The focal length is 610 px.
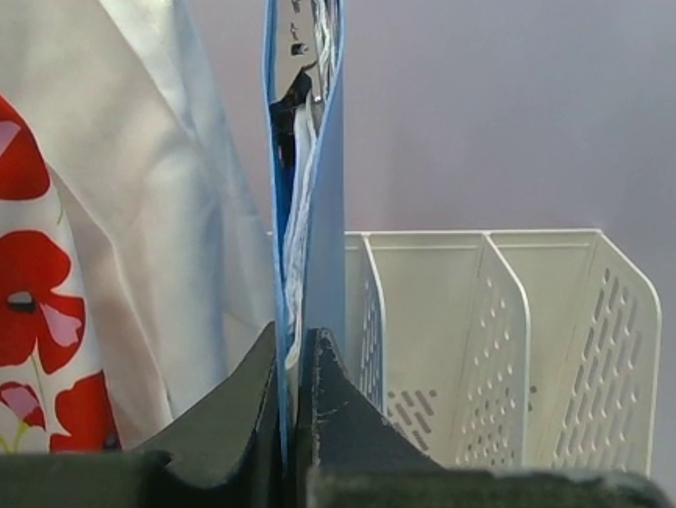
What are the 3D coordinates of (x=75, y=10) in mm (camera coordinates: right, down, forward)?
(-100, -92, 227)

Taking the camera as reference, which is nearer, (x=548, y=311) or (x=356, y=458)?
(x=356, y=458)

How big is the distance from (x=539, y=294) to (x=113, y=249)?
0.966ft

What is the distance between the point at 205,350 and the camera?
264 mm

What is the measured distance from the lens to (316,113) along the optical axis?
131 millimetres

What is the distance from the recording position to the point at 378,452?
0.253 ft

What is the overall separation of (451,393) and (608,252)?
15.5 centimetres

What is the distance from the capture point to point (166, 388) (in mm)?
267

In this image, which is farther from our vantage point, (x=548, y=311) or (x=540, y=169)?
(x=548, y=311)

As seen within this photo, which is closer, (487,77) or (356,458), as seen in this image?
(356,458)

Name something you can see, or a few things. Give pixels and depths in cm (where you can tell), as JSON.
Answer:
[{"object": "folder", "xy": [322, 174]}, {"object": "tray", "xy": [512, 347], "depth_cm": 36.6}]

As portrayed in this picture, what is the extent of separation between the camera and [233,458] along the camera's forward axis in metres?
0.073

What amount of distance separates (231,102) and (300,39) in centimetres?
34.9

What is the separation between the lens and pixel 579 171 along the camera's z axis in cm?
40.1

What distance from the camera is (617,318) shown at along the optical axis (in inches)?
15.36

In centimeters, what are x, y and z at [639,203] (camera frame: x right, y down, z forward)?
(19.7, -3.3, 39.7)

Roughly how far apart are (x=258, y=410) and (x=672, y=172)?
1.227 feet

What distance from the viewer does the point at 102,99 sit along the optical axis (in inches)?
9.39
